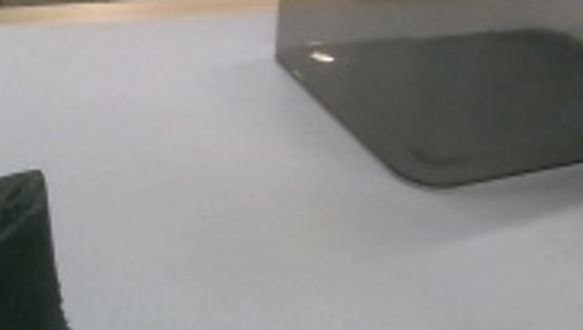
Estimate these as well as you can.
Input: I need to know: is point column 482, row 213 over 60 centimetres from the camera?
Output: No
